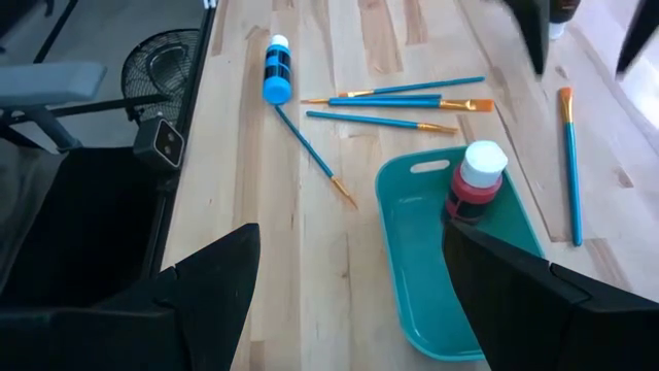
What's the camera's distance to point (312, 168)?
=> 14.2 in.
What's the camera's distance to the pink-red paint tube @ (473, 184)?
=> 9.1 in.
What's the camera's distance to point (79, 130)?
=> 67.6 in.
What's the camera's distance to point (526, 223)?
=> 9.5 in.
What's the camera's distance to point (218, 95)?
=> 17.4 in.
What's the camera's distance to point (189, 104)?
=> 17.4 in.
